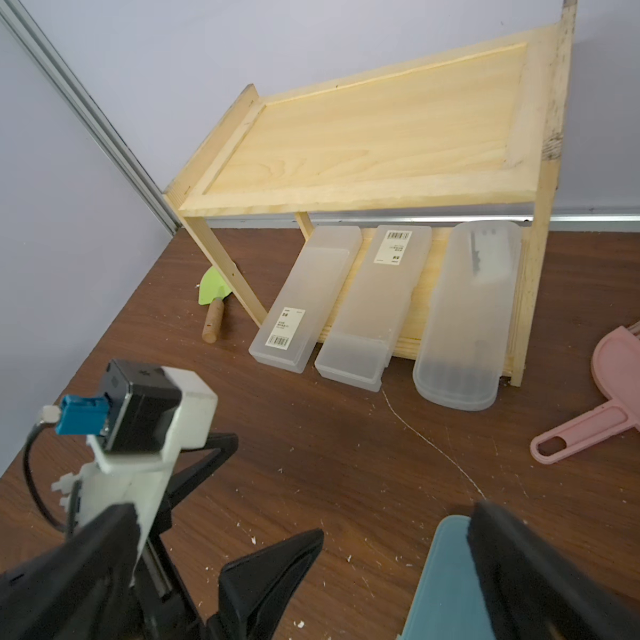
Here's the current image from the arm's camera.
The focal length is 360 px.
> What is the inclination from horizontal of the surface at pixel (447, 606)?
1 degree
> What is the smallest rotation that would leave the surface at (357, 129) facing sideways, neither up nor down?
87 degrees
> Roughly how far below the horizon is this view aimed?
47 degrees
